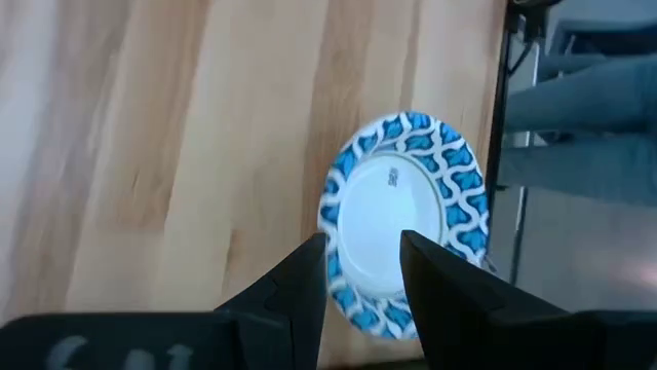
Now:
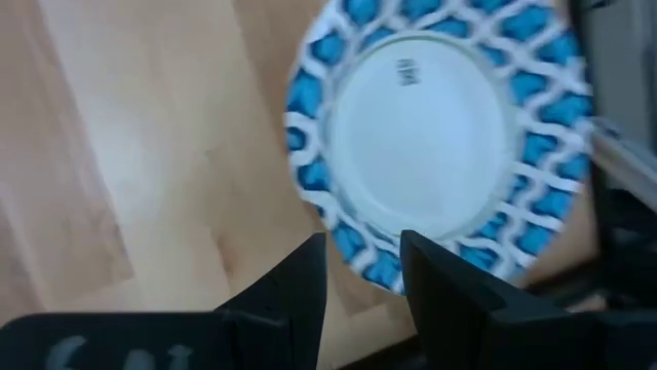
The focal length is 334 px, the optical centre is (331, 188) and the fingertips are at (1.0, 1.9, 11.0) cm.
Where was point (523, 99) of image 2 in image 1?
[453, 223]
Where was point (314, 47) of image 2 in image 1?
[362, 140]
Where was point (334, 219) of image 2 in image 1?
[333, 246]
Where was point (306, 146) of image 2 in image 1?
[335, 193]
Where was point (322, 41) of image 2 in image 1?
[368, 138]
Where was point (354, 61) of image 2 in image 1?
[370, 155]
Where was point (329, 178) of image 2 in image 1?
[337, 219]
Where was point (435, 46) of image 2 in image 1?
[414, 169]
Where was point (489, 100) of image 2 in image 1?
[433, 215]
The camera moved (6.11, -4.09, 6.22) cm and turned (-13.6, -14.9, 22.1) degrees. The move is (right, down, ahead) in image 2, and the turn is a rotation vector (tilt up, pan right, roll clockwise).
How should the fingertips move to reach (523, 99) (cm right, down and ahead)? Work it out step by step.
In image 1: (453, 223)
Lens distortion: small, but the parallax is too slight for a reliable depth
Depth ≈ 21.3 cm
Right of the camera = (x - centre x) · depth / focal length = (523 - 331) · 21.3 / 334 = 12.2 cm
Down from the camera = (y - centre y) · depth / focal length = (99 - 188) · 21.3 / 334 = -5.7 cm
Offset = (right, down, depth) - fingertips = (12.2, -5.7, 21.3) - (1.0, 1.9, 11.0) = (11.2, -7.6, 10.3) cm
Would closing now pinch that exact spot? no
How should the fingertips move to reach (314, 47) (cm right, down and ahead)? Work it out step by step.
In image 1: (362, 140)
Lens distortion: small
Without the rotation = (362, 140) rotated by (13.6, 14.9, -22.1) degrees = (417, 24)
Shift in x = 417 - 314 = 103 px
Pixels from centre = 417 - 331 = 86 px
Depth = (focal length · move right - pixels from centre · move ahead) / shift = (334 · 6.11 - 86 · 6.22) / 103 = (2040.74 - 534.92) / 103 = 1505.82 / 103 = 14.6 cm
Right of the camera = (x - centre x) · depth / focal length = (314 - 331) · 14.6 / 334 = -0.7 cm
Down from the camera = (y - centre y) · depth / focal length = (47 - 188) · 14.6 / 334 = -6.2 cm
Offset = (right, down, depth) - fingertips = (-0.7, -6.2, 14.6) - (1.0, 1.9, 11.0) = (-1.7, -8.1, 3.6) cm
Would closing now pinch that exact spot? no
